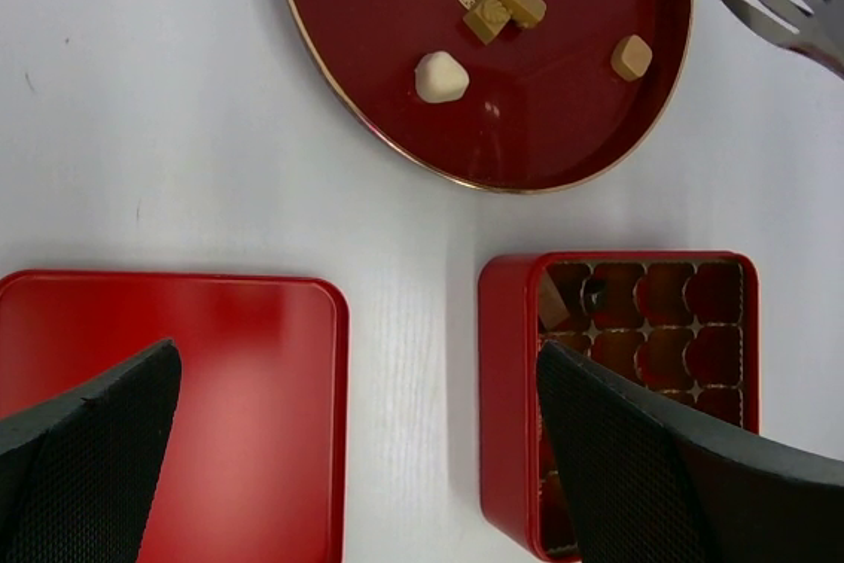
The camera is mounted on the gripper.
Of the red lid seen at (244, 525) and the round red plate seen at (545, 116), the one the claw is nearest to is the red lid.
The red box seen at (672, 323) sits 30.7cm from the gripper's fingertips.
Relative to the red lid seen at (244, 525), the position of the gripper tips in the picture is higher.
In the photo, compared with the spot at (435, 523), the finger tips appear higher.
